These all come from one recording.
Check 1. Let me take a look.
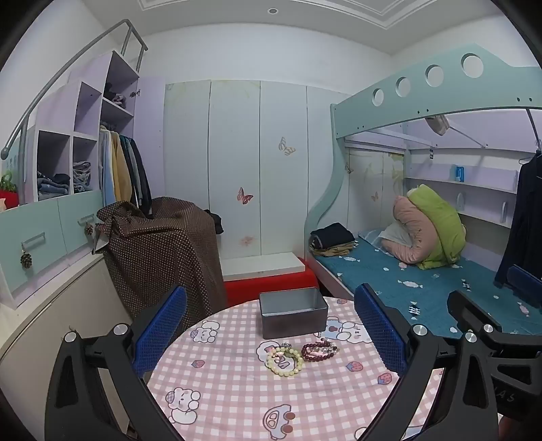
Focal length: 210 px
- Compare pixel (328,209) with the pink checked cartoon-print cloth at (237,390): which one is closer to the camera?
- the pink checked cartoon-print cloth at (237,390)
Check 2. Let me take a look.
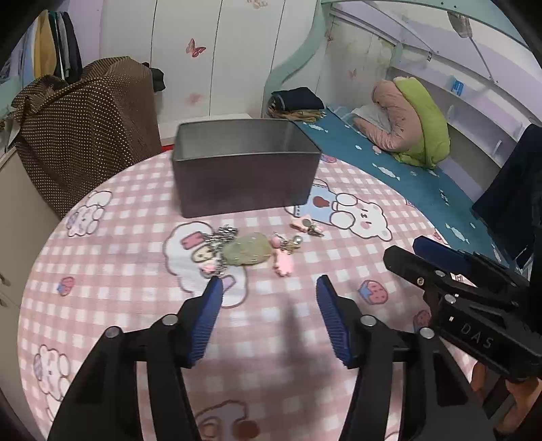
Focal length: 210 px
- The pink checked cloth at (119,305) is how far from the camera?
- 0.4 feet
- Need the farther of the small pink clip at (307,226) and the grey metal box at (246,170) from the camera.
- the small pink clip
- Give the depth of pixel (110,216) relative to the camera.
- 0.6 feet
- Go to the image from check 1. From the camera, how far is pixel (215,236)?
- 4.2 feet
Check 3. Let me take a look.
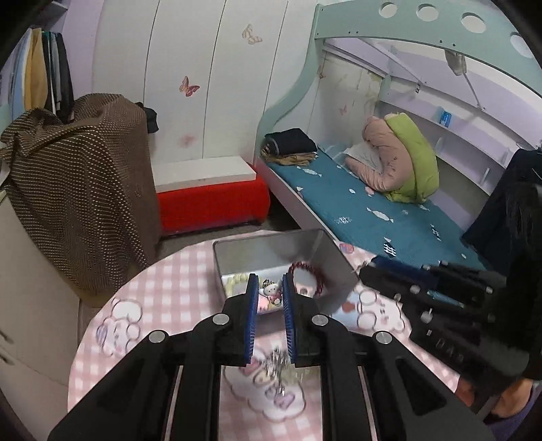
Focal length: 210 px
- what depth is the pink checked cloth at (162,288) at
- 0.8 feet
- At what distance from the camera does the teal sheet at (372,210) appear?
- 3.5 feet
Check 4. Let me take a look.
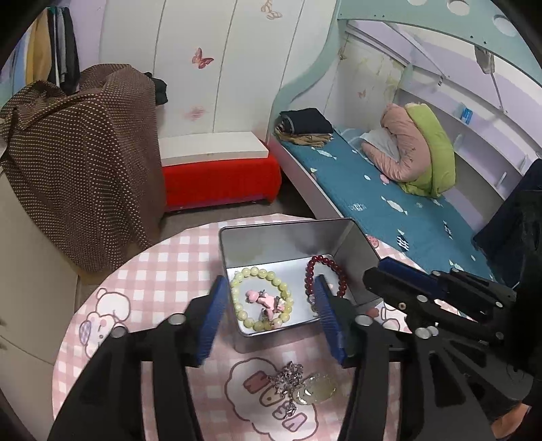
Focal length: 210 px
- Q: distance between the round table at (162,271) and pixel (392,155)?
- 4.7 feet
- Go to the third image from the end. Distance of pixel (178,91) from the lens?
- 3.4 feet
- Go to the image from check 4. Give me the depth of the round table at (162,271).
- 0.7 feet
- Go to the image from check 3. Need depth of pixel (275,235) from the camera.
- 0.8 feet
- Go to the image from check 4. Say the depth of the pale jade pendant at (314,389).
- 0.5 feet
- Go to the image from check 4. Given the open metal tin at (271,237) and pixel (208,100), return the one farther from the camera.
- pixel (208,100)
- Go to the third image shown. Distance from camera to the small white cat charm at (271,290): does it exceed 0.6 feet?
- yes
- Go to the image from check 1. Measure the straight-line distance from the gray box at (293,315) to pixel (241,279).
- 3.6 feet
